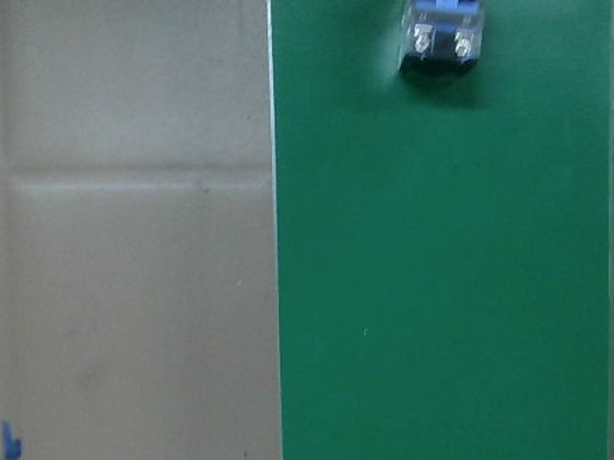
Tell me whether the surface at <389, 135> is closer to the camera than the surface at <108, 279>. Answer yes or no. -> yes
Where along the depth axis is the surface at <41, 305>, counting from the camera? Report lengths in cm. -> Its depth is about 35.8 cm.
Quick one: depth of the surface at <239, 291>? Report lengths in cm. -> Estimated at 35.0 cm.
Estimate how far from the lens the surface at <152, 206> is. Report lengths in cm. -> That's 35.2 cm.
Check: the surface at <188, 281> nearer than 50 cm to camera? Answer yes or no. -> yes
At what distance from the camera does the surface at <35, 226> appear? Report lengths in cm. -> Roughly 35.7 cm.
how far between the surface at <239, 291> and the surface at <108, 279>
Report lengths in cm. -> They're about 6.9 cm apart.
